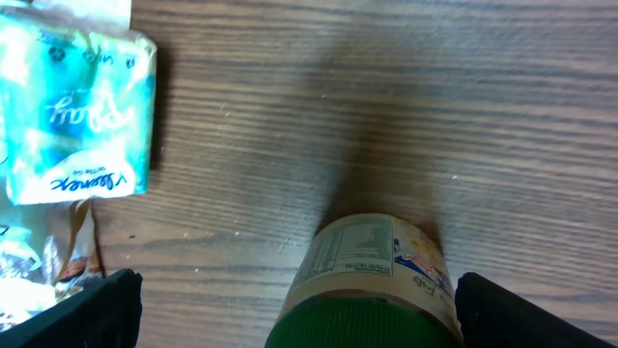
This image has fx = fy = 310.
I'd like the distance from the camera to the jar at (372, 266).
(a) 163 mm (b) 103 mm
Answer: (b) 103 mm
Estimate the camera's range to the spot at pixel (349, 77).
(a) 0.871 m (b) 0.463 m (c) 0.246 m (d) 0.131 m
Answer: (d) 0.131 m
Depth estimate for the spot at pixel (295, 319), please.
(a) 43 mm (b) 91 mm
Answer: (b) 91 mm
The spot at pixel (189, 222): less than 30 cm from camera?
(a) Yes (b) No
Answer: (a) Yes
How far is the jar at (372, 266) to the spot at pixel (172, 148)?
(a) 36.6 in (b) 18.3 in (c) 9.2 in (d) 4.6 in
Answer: (d) 4.6 in
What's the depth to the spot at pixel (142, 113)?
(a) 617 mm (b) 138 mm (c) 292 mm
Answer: (b) 138 mm
